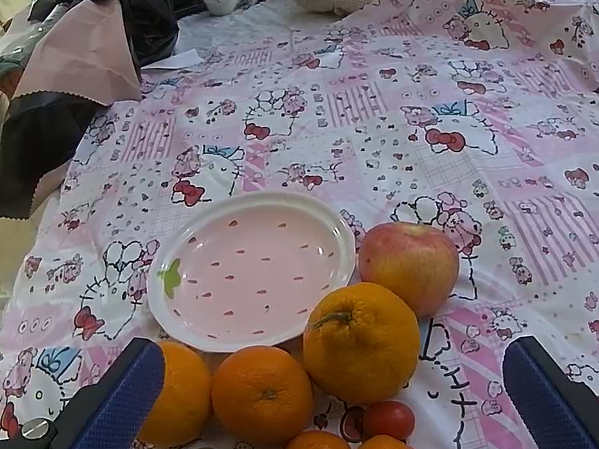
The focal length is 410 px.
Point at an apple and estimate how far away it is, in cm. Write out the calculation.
Location: (411, 260)
Endpoints: (367, 232), (452, 288)
Apparent size = sqrt((452 - 367)^2 + (288 - 232)^2) = 102 px
Physical size: about 8.1 cm
Depth = focal length * physical size / apparent size = 410 * 8.1 / 102 = 32.6 cm
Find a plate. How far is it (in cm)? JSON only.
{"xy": [245, 275], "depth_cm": 39.0}
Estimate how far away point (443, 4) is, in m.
0.75
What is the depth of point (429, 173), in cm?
45.6
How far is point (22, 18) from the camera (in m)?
0.77
